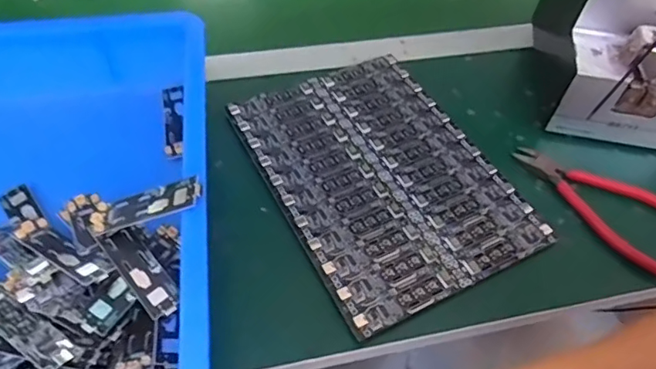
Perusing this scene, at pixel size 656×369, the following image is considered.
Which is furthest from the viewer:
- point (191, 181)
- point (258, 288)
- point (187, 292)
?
point (258, 288)

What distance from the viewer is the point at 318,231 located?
1.357ft

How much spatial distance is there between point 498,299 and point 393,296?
84mm

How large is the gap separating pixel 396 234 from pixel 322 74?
7.84 inches

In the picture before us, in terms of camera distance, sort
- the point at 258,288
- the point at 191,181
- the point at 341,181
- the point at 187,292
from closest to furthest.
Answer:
the point at 187,292
the point at 191,181
the point at 258,288
the point at 341,181

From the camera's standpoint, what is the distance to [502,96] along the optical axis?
1.765 ft

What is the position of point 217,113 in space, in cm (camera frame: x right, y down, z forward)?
(-10.5, -6.8, 49.4)

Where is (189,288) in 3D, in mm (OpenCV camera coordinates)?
(-83, 62, 310)

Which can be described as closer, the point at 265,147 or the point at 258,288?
the point at 258,288

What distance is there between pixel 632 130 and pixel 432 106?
0.184 metres

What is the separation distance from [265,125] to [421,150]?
14.6 cm

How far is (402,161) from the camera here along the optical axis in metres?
0.467

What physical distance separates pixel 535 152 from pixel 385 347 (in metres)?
0.235

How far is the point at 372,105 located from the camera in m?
0.510

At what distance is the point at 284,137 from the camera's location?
476mm

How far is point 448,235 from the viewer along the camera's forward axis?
419 millimetres

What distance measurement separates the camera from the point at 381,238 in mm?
414

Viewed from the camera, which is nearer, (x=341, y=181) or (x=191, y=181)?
(x=191, y=181)

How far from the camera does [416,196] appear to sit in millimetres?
442

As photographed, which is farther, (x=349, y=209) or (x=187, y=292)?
(x=349, y=209)

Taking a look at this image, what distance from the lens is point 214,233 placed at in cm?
43.7

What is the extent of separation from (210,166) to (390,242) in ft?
0.581

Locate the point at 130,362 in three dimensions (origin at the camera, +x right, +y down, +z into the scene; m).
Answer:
(-0.124, 0.112, 0.328)
